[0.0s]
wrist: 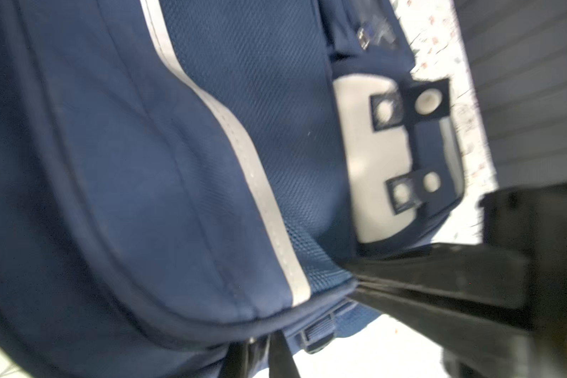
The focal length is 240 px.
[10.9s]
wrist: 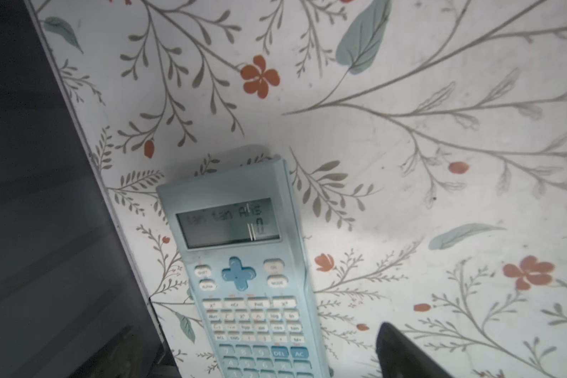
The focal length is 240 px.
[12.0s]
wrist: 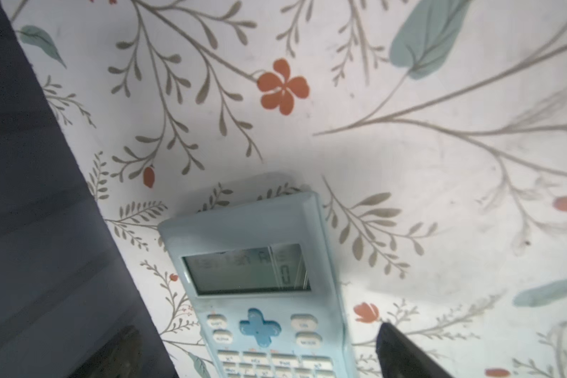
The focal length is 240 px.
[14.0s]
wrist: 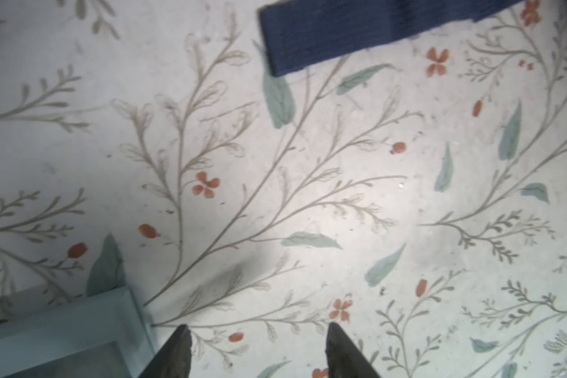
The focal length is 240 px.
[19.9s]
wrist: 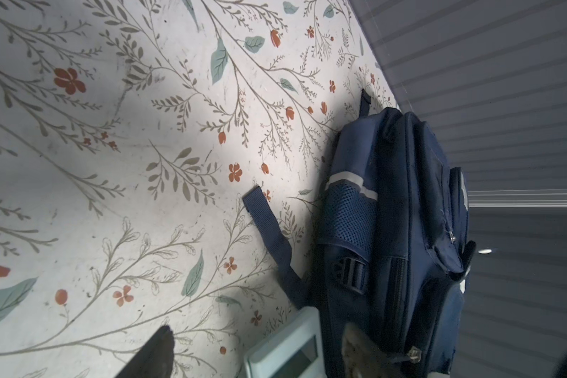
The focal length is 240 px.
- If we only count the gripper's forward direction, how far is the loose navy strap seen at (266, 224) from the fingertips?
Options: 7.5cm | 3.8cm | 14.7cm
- 14.7cm
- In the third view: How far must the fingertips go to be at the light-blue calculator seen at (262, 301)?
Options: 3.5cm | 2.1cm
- 2.1cm
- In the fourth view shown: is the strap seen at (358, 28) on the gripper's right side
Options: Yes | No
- Yes
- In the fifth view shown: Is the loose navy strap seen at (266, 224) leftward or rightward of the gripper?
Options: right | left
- right
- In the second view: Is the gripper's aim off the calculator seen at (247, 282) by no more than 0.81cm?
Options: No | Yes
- No
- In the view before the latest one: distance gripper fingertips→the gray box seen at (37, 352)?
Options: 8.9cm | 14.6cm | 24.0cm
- 8.9cm
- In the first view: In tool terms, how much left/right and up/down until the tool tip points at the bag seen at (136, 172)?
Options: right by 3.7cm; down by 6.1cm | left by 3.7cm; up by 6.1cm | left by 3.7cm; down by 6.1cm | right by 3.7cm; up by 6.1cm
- left by 3.7cm; up by 6.1cm
